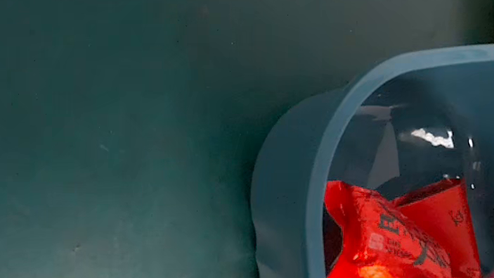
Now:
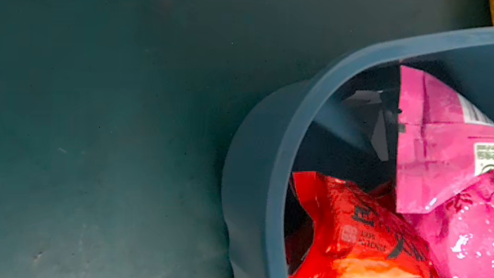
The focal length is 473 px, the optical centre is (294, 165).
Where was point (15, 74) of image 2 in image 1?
[63, 74]
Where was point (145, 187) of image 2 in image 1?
[178, 188]
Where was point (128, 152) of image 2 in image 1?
[163, 153]
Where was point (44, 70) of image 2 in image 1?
[90, 71]
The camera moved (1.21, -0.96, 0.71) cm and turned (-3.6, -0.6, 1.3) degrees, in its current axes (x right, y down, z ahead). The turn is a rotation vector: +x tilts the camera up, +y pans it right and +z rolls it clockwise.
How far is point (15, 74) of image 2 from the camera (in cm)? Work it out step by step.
In image 1: (63, 74)
Lens distortion: small, but non-square pixels can throw off triangulation
Estimated depth ≈ 15.1 cm
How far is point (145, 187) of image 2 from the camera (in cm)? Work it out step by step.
In image 1: (178, 188)
Lens distortion: small
Corrected for the turn = (178, 188) rotated by (3.6, 0.6, -1.3) degrees = (184, 161)
Parallax in x = 184 − 145 = 39 px
Pixels from centre = 184 − 294 = -110 px
Depth = (focal length × move right − pixels from centre × move ahead) ÷ parallax = (473 × 1.21 − (-110) × 0.71) ÷ 39 = (572.33 − (-78.1)) ÷ 39 = 650.43 ÷ 39 = 16.7 cm
